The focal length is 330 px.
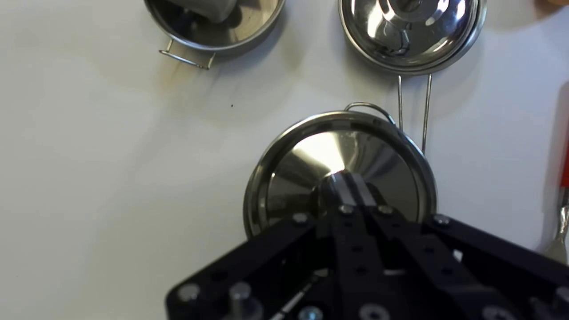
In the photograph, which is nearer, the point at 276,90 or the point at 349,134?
the point at 349,134

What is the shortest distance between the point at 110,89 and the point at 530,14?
0.319 m

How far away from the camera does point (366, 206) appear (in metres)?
0.136

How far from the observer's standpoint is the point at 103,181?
24.8 cm

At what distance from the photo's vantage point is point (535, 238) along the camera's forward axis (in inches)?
9.42

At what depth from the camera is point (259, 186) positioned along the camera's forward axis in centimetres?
18.5

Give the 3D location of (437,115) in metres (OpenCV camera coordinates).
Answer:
(0.112, -0.034, 0.242)

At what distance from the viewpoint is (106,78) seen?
0.816 ft

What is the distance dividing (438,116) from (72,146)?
0.911 feet

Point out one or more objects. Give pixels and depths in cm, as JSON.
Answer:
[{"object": "round silvery lid", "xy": [386, 153], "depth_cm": 18.3}]

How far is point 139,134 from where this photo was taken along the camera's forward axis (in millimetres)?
247

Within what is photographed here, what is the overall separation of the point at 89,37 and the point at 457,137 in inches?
11.33

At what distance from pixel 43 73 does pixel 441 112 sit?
30.3 centimetres

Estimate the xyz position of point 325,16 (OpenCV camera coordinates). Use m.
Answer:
(0.029, -0.109, 0.244)

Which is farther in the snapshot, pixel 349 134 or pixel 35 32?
pixel 35 32

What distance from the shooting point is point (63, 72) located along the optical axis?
0.821ft

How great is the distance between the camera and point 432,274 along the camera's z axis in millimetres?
89
